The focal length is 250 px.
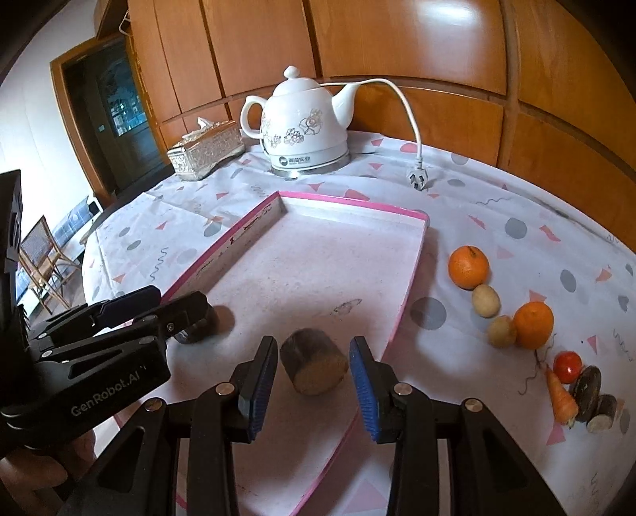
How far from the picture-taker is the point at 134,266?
0.971 ft

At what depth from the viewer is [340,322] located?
186 mm

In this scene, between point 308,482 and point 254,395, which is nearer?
point 254,395

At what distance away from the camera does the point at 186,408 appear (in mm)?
70

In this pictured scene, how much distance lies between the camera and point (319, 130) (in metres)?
0.332

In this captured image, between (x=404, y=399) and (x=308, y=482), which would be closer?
(x=404, y=399)

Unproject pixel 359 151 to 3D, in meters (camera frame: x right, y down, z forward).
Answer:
(0.091, -0.243, 0.422)

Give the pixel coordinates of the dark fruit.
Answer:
[198, 330]

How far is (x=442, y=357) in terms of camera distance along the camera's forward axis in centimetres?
15.3

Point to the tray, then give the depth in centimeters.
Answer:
(222,255), 24.6 centimeters

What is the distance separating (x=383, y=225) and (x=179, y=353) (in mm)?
235

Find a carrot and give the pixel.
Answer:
[559, 399]

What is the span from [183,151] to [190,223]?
240mm

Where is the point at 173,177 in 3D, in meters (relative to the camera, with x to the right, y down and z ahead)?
(-0.397, -0.285, 0.578)

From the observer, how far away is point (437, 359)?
15.3 centimetres

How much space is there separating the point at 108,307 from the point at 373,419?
17.1 centimetres

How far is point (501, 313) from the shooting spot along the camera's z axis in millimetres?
168

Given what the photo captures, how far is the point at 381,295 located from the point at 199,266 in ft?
0.567

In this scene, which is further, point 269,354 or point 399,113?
point 399,113

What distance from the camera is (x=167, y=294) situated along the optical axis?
19.7cm

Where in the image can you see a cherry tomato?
(567, 366)
